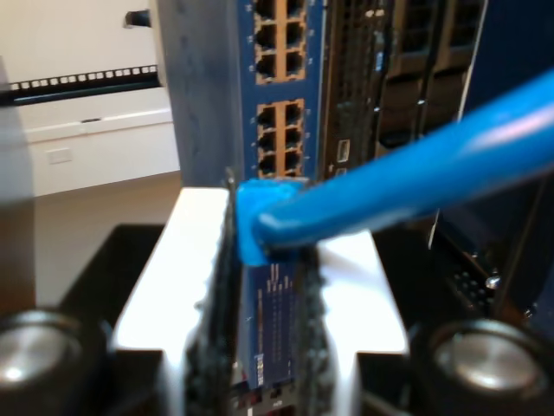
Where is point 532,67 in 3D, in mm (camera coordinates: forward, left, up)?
(333, -156, 87)

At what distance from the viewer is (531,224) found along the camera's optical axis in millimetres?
452

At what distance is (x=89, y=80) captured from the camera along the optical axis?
96.2 cm

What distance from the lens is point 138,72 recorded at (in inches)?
38.28

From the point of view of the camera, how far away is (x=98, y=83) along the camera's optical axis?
970 millimetres

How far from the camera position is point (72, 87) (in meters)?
0.964

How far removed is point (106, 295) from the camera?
0.075m

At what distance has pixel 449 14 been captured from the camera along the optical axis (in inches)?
10.56

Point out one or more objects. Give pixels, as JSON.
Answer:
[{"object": "blue network switch", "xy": [281, 78]}, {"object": "bright-blue cable", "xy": [407, 178]}]

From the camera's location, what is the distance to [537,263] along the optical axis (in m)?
0.467
